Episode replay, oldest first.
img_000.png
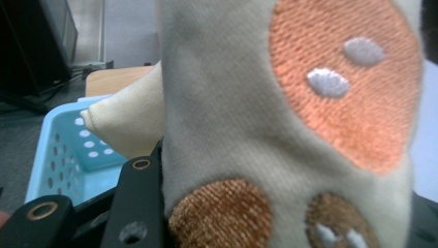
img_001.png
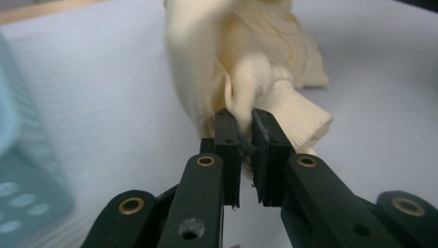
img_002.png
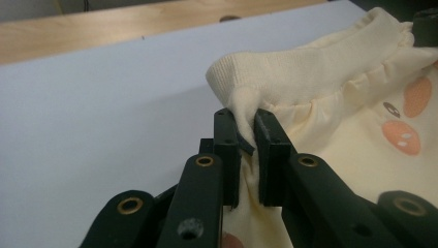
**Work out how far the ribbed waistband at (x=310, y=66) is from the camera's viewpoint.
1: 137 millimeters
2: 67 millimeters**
1

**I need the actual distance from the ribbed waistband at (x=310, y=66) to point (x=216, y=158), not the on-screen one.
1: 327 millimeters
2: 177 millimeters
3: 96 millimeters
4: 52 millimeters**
3

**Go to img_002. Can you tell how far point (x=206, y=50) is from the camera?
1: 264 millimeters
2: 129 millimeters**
1

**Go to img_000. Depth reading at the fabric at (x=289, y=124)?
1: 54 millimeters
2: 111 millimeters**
1

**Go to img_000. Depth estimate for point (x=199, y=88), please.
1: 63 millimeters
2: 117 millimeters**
1

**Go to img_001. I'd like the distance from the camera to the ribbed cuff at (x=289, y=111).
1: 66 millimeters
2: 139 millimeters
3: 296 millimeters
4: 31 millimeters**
2

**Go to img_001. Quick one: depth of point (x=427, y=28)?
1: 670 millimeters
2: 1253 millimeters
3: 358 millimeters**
3

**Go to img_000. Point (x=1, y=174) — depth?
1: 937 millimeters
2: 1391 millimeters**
1

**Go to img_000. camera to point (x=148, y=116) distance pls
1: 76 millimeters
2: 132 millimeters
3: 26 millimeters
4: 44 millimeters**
2

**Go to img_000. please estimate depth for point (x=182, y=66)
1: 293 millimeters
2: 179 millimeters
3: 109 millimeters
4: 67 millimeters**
4

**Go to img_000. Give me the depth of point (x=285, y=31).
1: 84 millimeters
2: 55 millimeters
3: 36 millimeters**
2

